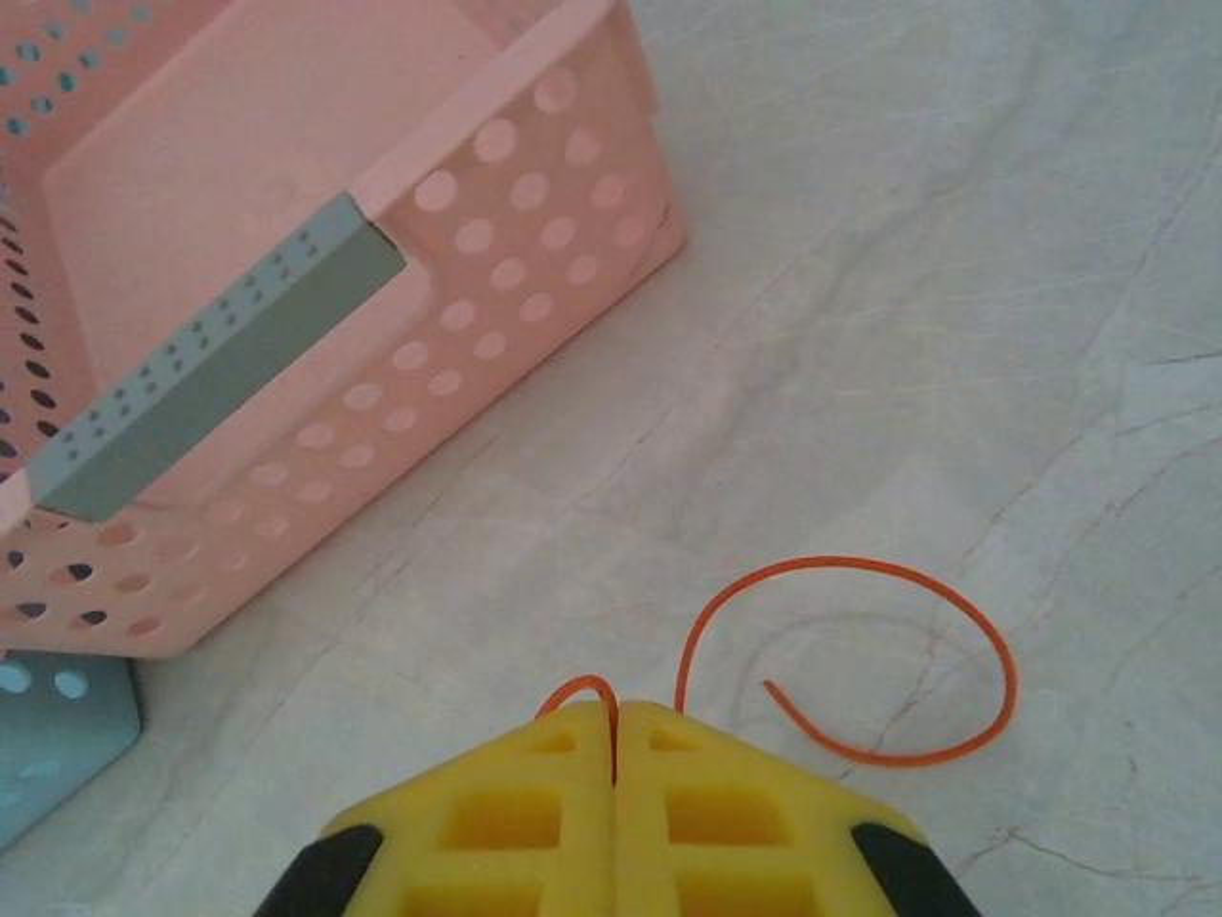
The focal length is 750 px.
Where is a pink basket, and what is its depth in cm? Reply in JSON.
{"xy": [302, 228], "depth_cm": 13.0}
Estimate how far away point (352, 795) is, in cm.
18.4
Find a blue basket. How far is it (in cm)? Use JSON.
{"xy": [69, 715], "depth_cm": 19.5}
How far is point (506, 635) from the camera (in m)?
0.183
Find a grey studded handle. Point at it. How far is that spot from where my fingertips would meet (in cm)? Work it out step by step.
Where the fingertips would meet: at (614, 744), depth ≈ 9.3 cm
Grey studded handle: at (128, 438), depth ≈ 13.3 cm
Forward = object depth - fingertip depth = 13.3 - 9.3 = 4.0 cm
Right of the fingertips ≈ -8.6 cm
Down from the fingertips ≈ -3.9 cm
Straight-line distance = sqrt(forward^2 + right^2 + down^2) = sqrt(4.0^2 + (-8.6)^2 + (-3.9)^2) = 10.3 cm
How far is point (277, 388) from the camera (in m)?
0.163
